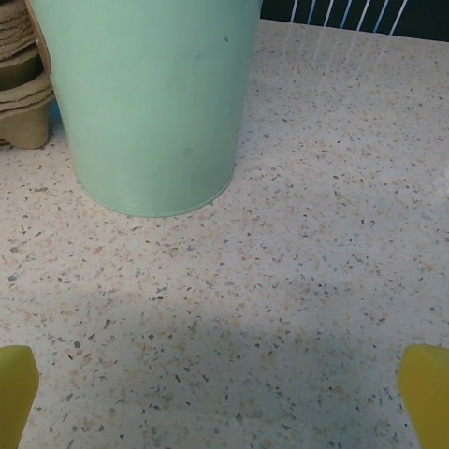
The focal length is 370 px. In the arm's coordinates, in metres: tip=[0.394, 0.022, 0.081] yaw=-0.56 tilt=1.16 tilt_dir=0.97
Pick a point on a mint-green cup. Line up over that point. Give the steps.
Mint-green cup: at (150, 74)
Where the gripper would land: (199, 427)
Error right in the image ≈ -0.027 m
Error up in the image ≈ 0.107 m
Image right, in the arm's axes = (cos(yaw), sin(yaw)) = (cos(-0.56), sin(-0.56)) = (0.847, -0.531)
Image up, in the arm's axes = (-sin(yaw), cos(yaw)) = (0.531, 0.847)
Move = error right × image right + error up × image up = -0.027 × (0.847, -0.531) + 0.107 × (0.531, 0.847) = (0.034, 0.105) m
Goal = tip + move = (0.394, 0.022) + (0.034, 0.105) = (0.428, 0.127) m
Length of the move = √(0.034² + 0.105²) = 0.110 m
Lined up before the move (within 0.02 m)? 0.110 ≥ 0.02, so no
